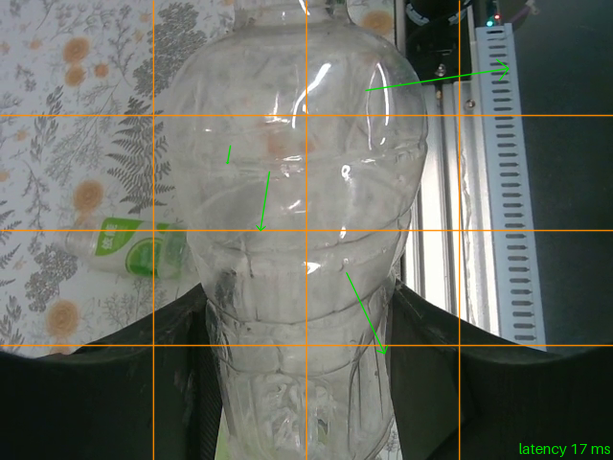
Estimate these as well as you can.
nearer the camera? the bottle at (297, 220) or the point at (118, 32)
The bottle at (297, 220) sits closer.

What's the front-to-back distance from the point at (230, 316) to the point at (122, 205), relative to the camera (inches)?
It's 14.2 inches deeper.

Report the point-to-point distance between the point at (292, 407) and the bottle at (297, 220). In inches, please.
Close to 1.9 inches.

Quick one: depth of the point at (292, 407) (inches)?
Close to 3.6 inches.

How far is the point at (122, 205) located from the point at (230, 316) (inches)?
I get 16.4 inches.

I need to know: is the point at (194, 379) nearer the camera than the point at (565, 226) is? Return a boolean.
True

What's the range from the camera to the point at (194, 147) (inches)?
Approximately 3.0 inches.

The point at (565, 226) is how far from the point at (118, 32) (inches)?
That's roughly 23.5 inches.

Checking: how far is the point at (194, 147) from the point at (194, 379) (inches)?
It's about 2.3 inches.

